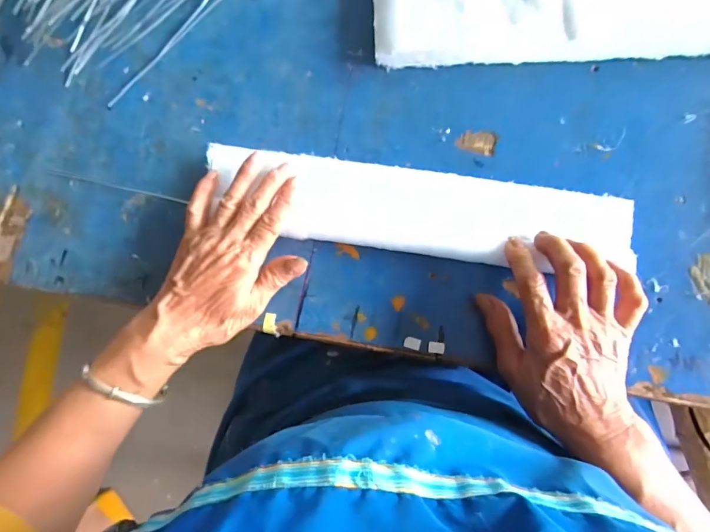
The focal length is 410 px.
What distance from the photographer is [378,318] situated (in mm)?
326

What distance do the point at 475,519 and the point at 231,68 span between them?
1.217 feet

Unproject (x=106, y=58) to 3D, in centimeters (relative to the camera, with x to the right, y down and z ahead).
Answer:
(-22.0, -18.4, 36.4)

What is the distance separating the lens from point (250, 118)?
35.2 cm

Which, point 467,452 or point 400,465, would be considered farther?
point 467,452

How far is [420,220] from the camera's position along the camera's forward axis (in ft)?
1.057

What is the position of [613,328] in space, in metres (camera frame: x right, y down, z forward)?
(0.172, 0.041, 0.273)

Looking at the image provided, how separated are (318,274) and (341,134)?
11.9 cm

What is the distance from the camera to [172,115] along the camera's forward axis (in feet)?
1.169

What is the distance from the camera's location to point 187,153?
0.353m

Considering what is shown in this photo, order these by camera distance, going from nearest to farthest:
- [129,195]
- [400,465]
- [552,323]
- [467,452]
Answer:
[400,465], [467,452], [552,323], [129,195]

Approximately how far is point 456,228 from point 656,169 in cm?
16.3

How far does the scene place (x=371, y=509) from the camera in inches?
6.73

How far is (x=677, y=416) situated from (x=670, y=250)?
33.8cm

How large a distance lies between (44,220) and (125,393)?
0.603ft

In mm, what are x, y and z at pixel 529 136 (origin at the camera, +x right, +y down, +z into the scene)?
(140, -104, 329)

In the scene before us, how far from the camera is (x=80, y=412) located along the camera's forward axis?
271mm

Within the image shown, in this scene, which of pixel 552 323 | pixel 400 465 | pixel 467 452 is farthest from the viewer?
pixel 552 323

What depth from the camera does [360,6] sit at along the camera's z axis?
1.138 feet

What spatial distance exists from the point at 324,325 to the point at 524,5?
0.295 meters

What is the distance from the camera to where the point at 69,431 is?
26.6 cm

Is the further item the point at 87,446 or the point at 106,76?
the point at 106,76

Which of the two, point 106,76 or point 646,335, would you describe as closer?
point 646,335
